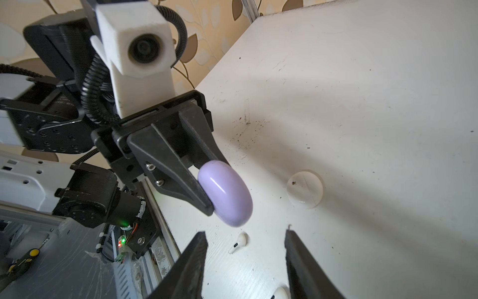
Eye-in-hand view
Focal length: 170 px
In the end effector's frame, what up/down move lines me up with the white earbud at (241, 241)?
Down: 5.6 inches
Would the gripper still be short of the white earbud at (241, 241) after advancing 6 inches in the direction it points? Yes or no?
No
